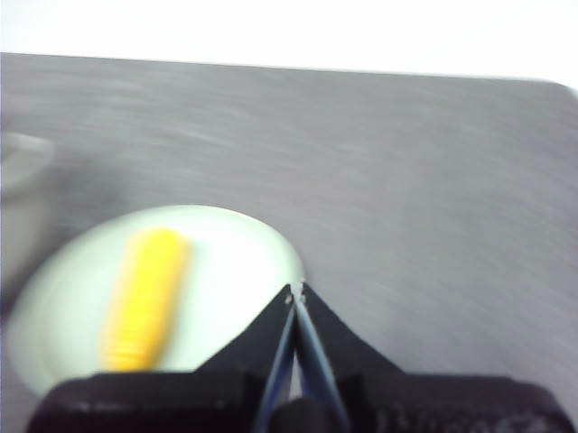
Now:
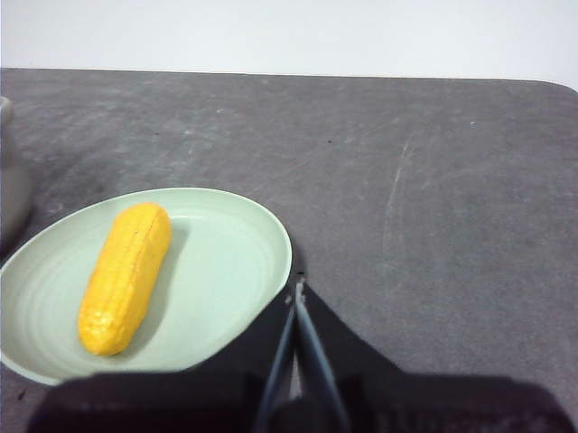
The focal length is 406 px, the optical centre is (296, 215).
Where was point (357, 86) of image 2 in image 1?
[359, 82]
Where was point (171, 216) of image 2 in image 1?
[185, 237]
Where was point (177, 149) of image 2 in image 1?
[184, 155]
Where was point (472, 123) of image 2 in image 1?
[471, 128]
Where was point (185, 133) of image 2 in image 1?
[192, 136]
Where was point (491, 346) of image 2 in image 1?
[476, 371]
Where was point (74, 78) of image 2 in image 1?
[77, 68]
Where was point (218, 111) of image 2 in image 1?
[222, 110]
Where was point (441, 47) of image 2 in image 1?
[444, 43]
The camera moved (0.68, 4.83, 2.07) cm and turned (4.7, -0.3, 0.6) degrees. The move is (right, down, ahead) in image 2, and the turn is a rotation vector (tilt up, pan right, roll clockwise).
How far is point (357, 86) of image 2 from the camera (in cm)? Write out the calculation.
In image 1: (359, 82)
Lens distortion: small
With the camera's turn undone = (359, 82) rotated by (-4.7, 0.3, -0.6) degrees = (359, 117)
Shift in y = 117 - 86 = 31 px
Pixels from centre = 117 - 215 = -98 px
Depth = (focal length × move down - pixels from centre × move ahead) / shift = (406 × 4.83 - (-98) × 2.07) / 31 = (1960.98 - (-202.86)) / 31 = 2163.84 / 31 = 69.8 cm
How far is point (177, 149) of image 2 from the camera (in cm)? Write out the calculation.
In image 1: (184, 155)
Lens distortion: small
With the camera's turn undone = (184, 155) rotated by (-4.7, 0.3, -0.6) degrees = (187, 190)
Shift in y = 190 - 149 = 41 px
Pixels from centre = 190 - 215 = -25 px
Depth = (focal length × move down - pixels from centre × move ahead) / shift = (406 × 4.83 - (-25) × 2.07) / 41 = (1960.98 - (-51.75)) / 41 = 2012.73 / 41 = 49.1 cm
